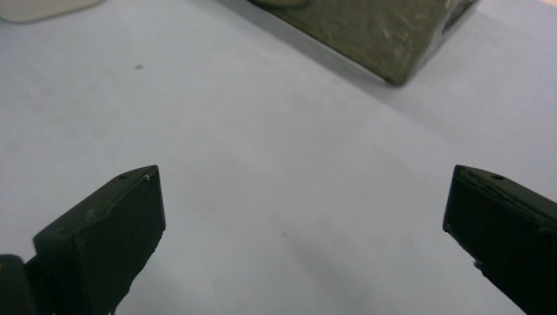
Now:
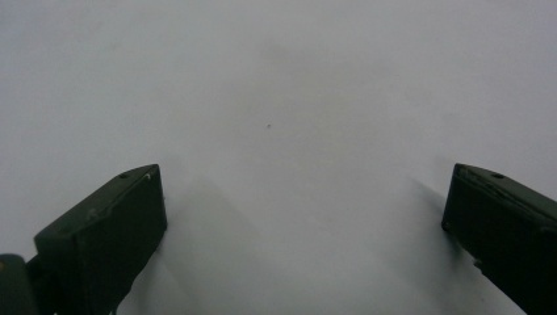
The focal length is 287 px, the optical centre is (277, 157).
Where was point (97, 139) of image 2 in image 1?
[167, 236]
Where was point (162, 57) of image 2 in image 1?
[210, 172]
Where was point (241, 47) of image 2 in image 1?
[265, 168]
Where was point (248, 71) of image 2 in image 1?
[270, 189]
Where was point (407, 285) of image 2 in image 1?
out of view
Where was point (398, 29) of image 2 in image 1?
[377, 160]
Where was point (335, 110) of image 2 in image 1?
[328, 225]
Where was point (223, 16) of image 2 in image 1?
[254, 140]
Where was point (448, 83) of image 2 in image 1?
[408, 207]
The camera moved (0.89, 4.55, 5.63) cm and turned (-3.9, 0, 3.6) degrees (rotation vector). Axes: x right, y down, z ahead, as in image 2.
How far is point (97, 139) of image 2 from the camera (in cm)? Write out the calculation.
Match in image 1: (167, 236)
Lens distortion: small
With the camera's turn undone = (167, 236) rotated by (3.9, 0, -3.6) degrees = (173, 222)
Shift in y = 222 - 139 = 83 px
Pixels from centre = 222 - 157 = 65 px
Depth = (focal length · move down - pixels from centre · move ahead) / shift = (287 · 4.55 - 65 · 5.63) / 83 = (1305.85 - 365.95) / 83 = 939.9 / 83 = 11.3 cm
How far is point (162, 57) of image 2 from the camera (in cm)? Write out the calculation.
Match in image 1: (210, 172)
Lens distortion: small
With the camera's turn undone = (210, 172) rotated by (3.9, 0, -3.6) degrees = (211, 157)
Shift in y = 157 - 57 = 100 px
Pixels from centre = 157 - 157 = 0 px
Depth = (focal length · move down - pixels from centre · move ahead) / shift = (287 · 4.55 - 0 · 5.63) / 100 = (1305.85 - 0) / 100 = 1305.85 / 100 = 13.1 cm
